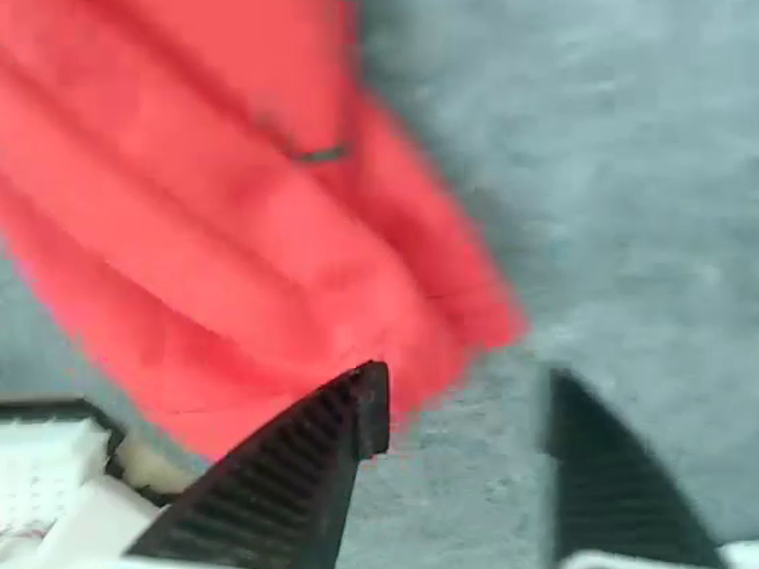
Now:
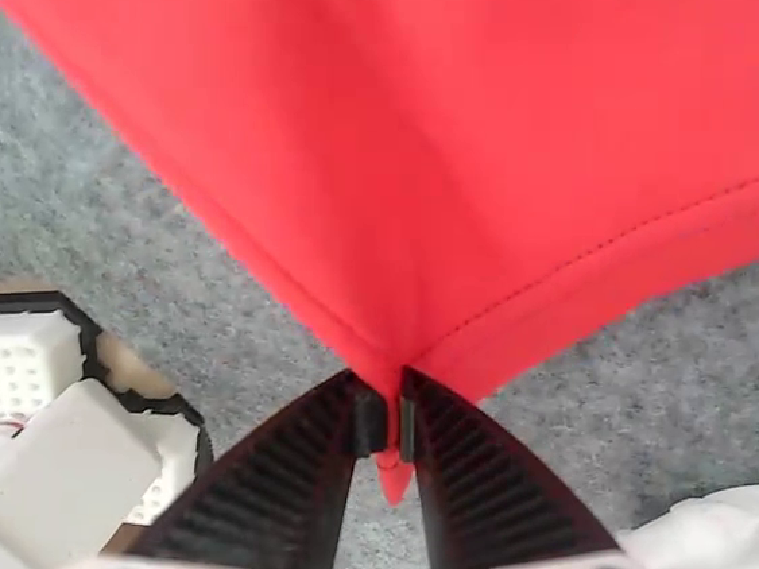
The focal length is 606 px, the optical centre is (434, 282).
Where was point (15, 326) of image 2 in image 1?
[41, 435]
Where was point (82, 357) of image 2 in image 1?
[107, 459]
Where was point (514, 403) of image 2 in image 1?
[531, 491]
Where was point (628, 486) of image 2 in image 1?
hidden
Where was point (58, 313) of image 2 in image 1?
[86, 421]
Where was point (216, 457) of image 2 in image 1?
hidden
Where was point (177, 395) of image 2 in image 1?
hidden
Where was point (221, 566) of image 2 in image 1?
on the gripper
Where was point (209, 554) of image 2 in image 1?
on the gripper
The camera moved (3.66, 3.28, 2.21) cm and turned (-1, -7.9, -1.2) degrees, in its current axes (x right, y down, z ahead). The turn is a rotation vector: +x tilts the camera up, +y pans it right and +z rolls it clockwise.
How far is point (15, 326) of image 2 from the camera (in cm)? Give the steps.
Same point in image 1: (41, 435)
Lens distortion: small
Without the rotation = (41, 435) rotated by (1, 7.9, 1.2) degrees = (149, 406)
Shift in x = 149 - 15 = 134 px
Pixels from centre = 149 - 434 = -285 px
Depth = (focal length × move right - pixels from centre × move ahead) / shift = (606 × 3.66 - (-285) × 2.21) / 134 = (2217.96 - (-629.85)) / 134 = 2847.81 / 134 = 21.3 cm
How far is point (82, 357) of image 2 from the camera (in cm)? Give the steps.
Same point in image 1: (107, 459)
Lens distortion: small
Without the rotation = (107, 459) rotated by (1, 7.9, 1.2) degrees = (206, 432)
Shift in x = 206 - 82 = 124 px
Pixels from centre = 206 - 434 = -228 px
Depth = (focal length × move right - pixels from centre × move ahead) / shift = (606 × 3.66 - (-228) × 2.21) / 124 = (2217.96 - (-503.88)) / 124 = 2721.84 / 124 = 22.0 cm
